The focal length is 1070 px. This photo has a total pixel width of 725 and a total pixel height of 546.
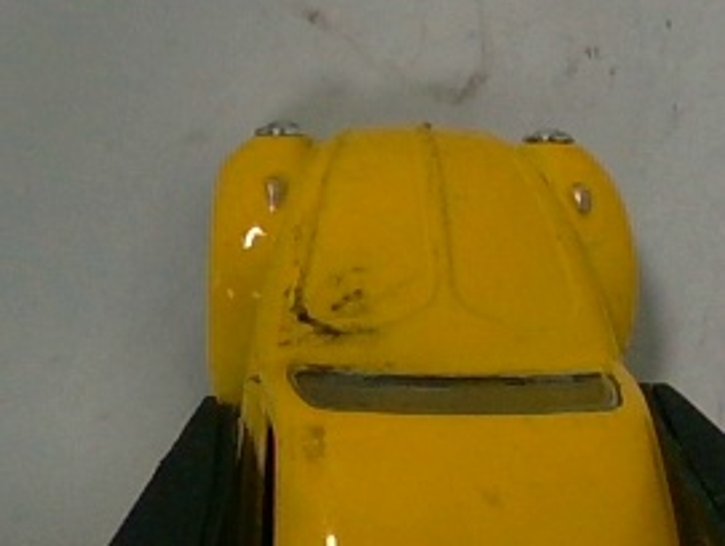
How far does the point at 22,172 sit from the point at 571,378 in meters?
0.072

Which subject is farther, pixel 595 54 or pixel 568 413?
pixel 595 54

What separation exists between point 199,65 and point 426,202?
0.153 ft

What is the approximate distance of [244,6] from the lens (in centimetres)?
14.1

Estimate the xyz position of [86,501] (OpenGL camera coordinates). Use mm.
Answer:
(-30, -25, -117)

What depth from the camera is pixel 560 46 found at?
0.481 feet

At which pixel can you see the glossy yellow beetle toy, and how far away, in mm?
(448, 448), 85 mm

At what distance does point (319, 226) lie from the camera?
0.337 ft

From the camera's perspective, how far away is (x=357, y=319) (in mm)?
96

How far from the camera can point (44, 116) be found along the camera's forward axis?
13.1 cm

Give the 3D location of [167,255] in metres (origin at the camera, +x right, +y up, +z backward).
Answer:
(-0.024, 0.002, -0.127)

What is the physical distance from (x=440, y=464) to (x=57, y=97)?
7.5 centimetres

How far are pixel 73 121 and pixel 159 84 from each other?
0.012 metres

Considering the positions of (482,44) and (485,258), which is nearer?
(485,258)

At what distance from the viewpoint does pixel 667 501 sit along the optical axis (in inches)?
3.33

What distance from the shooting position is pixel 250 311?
0.359 feet

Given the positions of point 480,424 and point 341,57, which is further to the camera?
point 341,57

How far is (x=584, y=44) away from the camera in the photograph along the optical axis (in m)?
0.147
